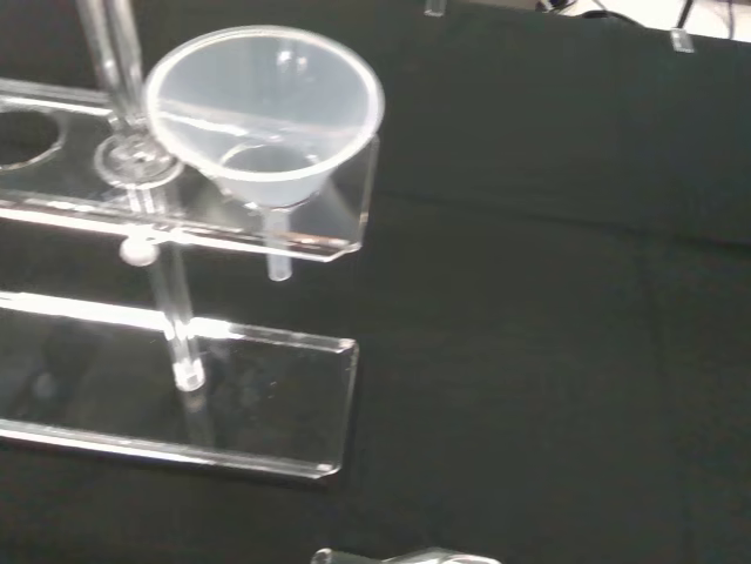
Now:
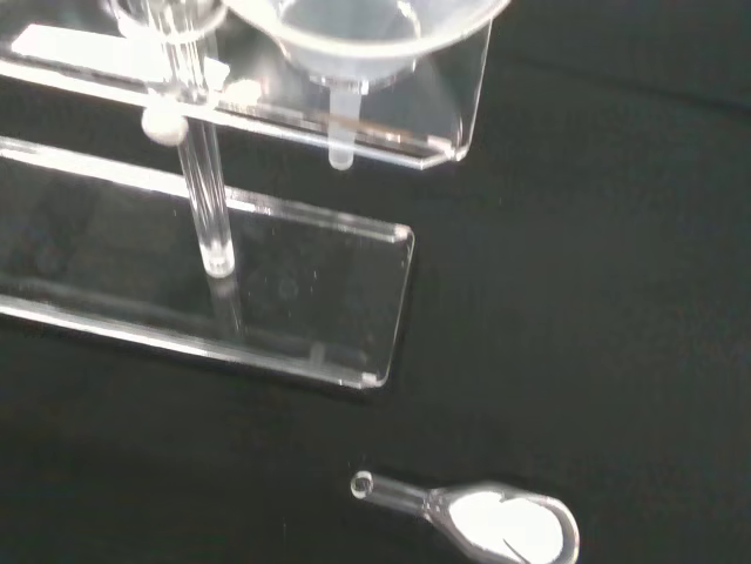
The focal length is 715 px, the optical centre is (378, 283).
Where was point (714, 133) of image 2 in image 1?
[606, 248]
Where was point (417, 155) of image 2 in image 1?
[326, 253]
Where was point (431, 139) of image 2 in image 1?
[333, 240]
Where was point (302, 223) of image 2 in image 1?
[262, 343]
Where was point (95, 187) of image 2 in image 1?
[84, 327]
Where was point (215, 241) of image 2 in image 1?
[185, 358]
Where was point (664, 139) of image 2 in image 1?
[565, 255]
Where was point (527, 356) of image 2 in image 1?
[462, 440]
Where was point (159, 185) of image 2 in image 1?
[138, 321]
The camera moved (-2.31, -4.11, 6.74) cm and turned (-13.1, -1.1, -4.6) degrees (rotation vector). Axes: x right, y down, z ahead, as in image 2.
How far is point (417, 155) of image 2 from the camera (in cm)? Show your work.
In image 1: (326, 253)
Lens distortion: small
Without the rotation = (326, 253) rotated by (13.1, 1.1, 4.6) degrees = (348, 81)
Parallax in y = 81 − 155 = -74 px
Pixels from centre = 81 − 283 = -202 px
Depth = (focal length × move down − pixels from centre × move ahead) / parallax = (715 × (-4.11) − (-202) × 6.74) / (-74) = (-2938.65 − (-1361.48)) / (-74) = -1577.17 / (-74) = 21.3 cm
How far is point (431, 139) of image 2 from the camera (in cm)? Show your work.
In image 1: (333, 240)
Lens distortion: small
Without the rotation = (333, 240) rotated by (13.1, 1.1, 4.6) degrees = (356, 68)
Parallax in x = 356 − 431 = -75 px
Pixels from centre = 356 − 378 = -22 px
Depth = (focal length × move right − pixels from centre × move ahead) / parallax = (715 × (-2.31) − (-22) × 6.74) / (-75) = (-1651.65 − (-148.28)) / (-75) = -1503.37 / (-75) = 20.0 cm
